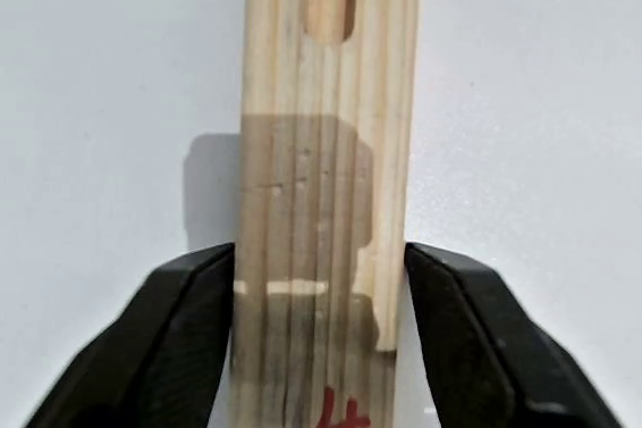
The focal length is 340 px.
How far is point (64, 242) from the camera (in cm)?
10.7
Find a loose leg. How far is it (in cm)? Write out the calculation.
Position in the image: (326, 142)
Edge pixels: (240, 207), (404, 214)
Apparent span = sqrt((404 - 240)^2 + (214 - 207)^2) = 164 px
Actual span ≈ 4.1 cm
Distance from the camera = focal length * actual span / apparent span = 340 * 4.1 / 164 = 8.5 cm
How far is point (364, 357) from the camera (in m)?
0.086
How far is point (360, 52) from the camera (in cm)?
8.4
